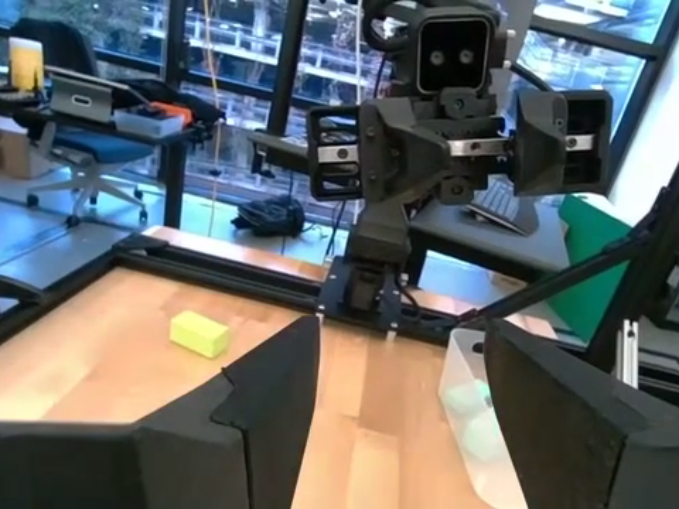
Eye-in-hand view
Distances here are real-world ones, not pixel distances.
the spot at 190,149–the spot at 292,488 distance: 8 ft
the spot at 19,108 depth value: 6 ft
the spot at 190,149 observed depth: 7 ft
